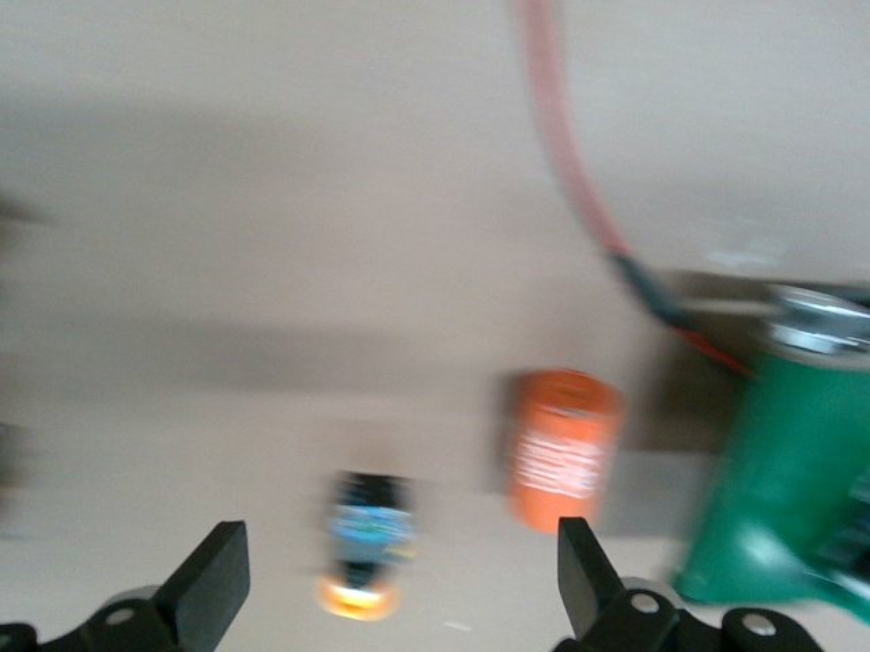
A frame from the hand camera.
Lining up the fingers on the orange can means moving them 7.4 cm right and 1.3 cm up.
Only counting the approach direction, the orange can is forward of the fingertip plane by 9.5 cm.
